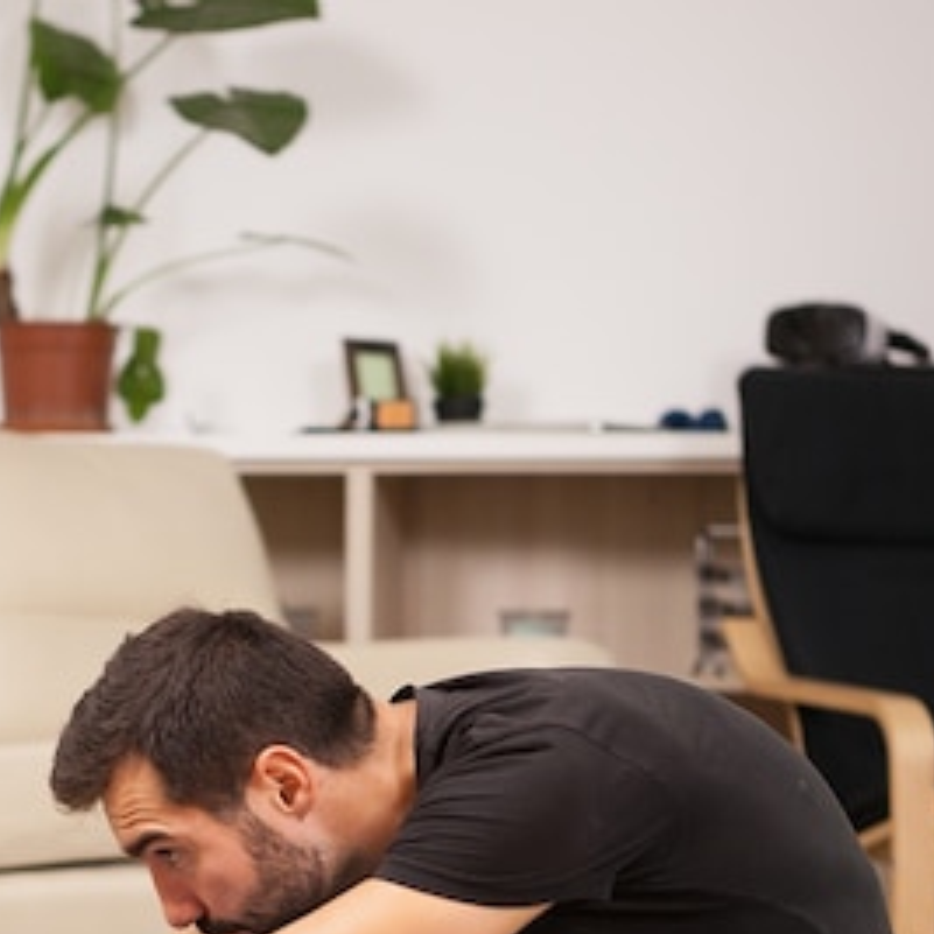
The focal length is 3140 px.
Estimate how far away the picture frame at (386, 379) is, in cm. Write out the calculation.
Edges: (381, 339), (381, 430)
Actual size ≈ 16.7 cm
Size in pixels = 430 - 339 = 91 px
Distance = focal length * actual size / size in pixels = 3140 * 16.7 / 91 = 576.2 cm
